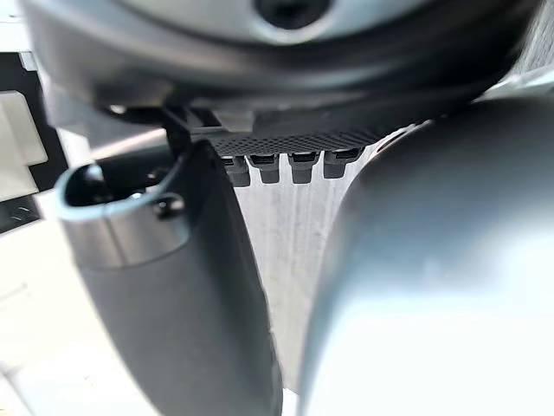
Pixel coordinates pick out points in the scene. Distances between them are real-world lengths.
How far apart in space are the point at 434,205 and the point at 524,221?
0.019 meters

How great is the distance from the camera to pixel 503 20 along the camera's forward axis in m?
0.043

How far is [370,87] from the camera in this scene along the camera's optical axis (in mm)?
49

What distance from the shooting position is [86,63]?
4.1 cm

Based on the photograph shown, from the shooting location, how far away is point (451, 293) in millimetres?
56

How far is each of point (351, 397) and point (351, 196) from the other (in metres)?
0.057

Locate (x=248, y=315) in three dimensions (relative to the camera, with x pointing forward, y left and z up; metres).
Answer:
(0.064, 0.008, -0.025)

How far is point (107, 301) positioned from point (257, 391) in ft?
0.150

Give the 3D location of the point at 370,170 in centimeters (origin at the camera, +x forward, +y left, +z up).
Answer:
(8.2, -2.8, 1.3)

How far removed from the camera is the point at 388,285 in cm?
6.2

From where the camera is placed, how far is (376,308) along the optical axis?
0.063 m

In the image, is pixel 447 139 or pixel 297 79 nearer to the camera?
pixel 297 79

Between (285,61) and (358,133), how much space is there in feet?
0.118

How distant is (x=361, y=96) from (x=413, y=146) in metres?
0.031

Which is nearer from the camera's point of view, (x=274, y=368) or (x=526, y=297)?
(x=526, y=297)

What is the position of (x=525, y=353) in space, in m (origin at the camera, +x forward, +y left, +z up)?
(0.050, -0.047, -0.027)

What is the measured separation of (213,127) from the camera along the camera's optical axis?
64 mm

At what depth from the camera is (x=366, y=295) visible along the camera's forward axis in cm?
6.5

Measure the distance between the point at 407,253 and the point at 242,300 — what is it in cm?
4.1

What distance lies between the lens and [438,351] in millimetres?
56

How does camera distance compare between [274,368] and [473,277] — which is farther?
[274,368]
